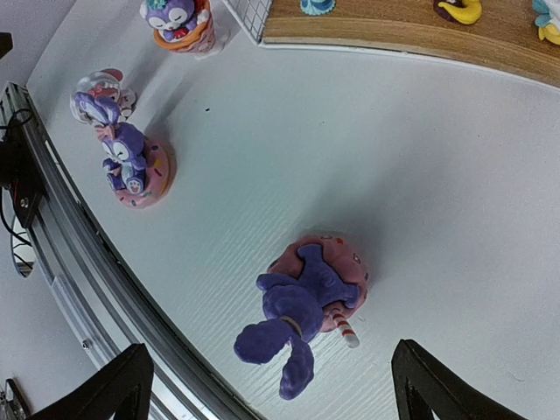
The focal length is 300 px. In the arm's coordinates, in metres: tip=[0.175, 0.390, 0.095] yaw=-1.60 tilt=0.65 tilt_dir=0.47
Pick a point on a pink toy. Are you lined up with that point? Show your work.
Pink toy: pixel (339, 254)
Where the gripper would land if lowered straight down: (296, 337)
Gap right in the image ~ 0.012 m
Gap up in the image ~ 0.034 m
Image right, in the arm's axes = (cos(yaw), sin(yaw)) = (cos(-1.60), sin(-1.60)) = (-0.029, -1.000)
Image up, in the arm's axes = (-sin(yaw), cos(yaw)) = (1.000, -0.029)
Move = gap right * image right + gap up * image up = 0.012 * (-0.029, -1.000) + 0.034 * (1.000, -0.029) = (0.034, -0.013) m
New position = tip + move = (0.175, 0.390) + (0.034, -0.013) = (0.209, 0.377) m
Length of the move = sqrt(0.034**2 + (-0.013)**2) = 0.036 m
Lined up (within 0.02 m)? 0.036 >= 0.02, so no
